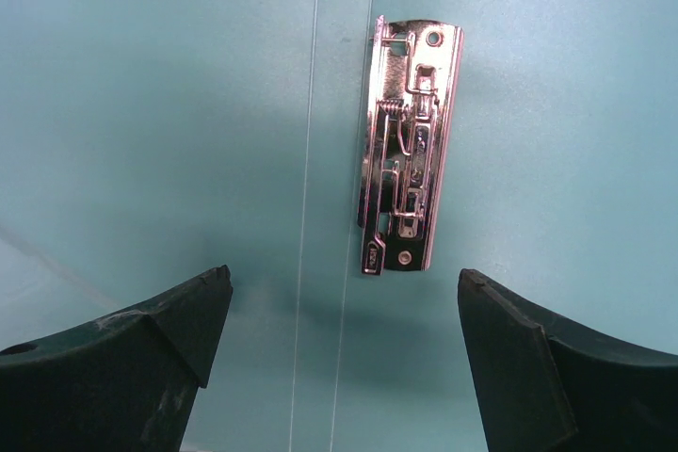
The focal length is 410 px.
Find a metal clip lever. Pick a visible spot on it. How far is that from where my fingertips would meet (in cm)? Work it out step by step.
Where the fingertips would meet: at (340, 278), depth ≈ 14.9 cm
Metal clip lever: at (415, 44), depth ≈ 15.3 cm
Forward = object depth − fingertip depth = 15.3 − 14.9 = 0.4 cm
Right of the fingertips ≈ 2.8 cm
Down from the fingertips ≈ -8.7 cm
Distance = √(forward² + right² + down²) = √(0.4² + 2.8² + (-8.7)²) = 9.1 cm
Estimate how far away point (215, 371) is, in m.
0.189
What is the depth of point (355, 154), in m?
0.165
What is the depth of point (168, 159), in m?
0.163
